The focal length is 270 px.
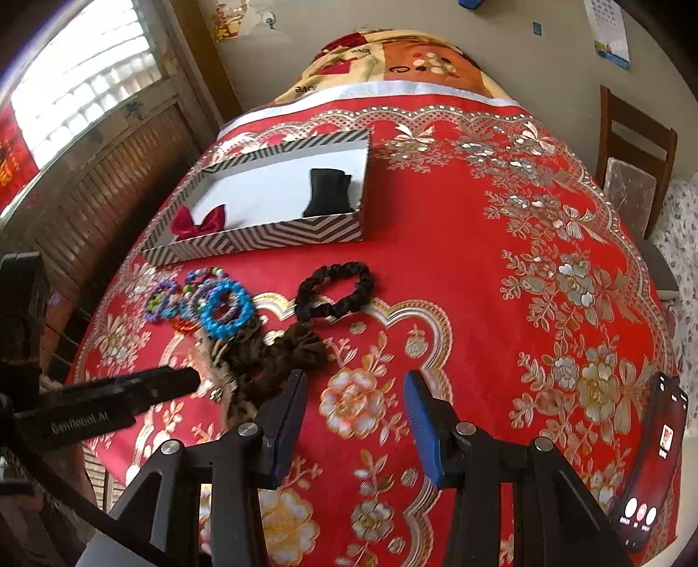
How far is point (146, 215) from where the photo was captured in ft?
1.736

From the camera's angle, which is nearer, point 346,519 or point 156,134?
point 346,519

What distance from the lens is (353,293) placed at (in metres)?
0.219

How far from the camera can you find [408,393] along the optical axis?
110 millimetres

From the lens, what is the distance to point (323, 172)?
289mm

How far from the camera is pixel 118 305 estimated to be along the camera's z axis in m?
0.312

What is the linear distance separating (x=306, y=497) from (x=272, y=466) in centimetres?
11.9

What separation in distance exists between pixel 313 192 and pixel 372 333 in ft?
0.558

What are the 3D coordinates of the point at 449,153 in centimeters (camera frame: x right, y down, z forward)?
(14.5, -23.1, 33.1)

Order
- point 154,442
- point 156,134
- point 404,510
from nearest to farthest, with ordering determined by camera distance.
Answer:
point 404,510 < point 154,442 < point 156,134

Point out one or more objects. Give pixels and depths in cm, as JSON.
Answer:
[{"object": "worktop", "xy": [480, 262], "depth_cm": 22.1}, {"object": "brown scrunchie", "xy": [279, 349], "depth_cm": 19.5}]

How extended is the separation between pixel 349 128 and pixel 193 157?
56.9 centimetres

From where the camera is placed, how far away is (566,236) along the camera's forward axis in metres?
0.217

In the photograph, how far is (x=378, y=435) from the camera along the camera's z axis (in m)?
0.165

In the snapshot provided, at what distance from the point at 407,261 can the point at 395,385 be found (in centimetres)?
11.4

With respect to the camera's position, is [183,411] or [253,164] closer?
[183,411]

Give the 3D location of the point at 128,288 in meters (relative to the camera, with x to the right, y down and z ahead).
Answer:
(-0.363, -0.035, 0.328)

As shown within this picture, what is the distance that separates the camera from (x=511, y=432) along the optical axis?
0.476 ft
